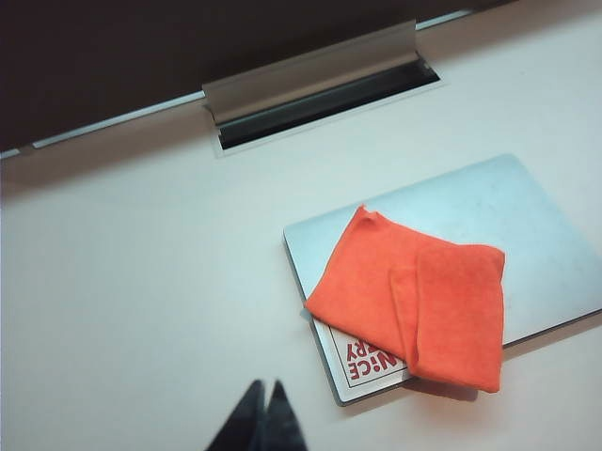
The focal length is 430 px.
| the laptop @ (527, 236) distance from viewpoint | 0.502 m |
| sensor-to-white-and-red sticker @ (362, 357) distance | 0.445 m |
| which farther the surface at (342, 21) vs the orange rag @ (414, 303) | The surface at (342, 21) |
| spatial distance the orange rag @ (414, 303) to the laptop @ (527, 236) | 0.164 m |
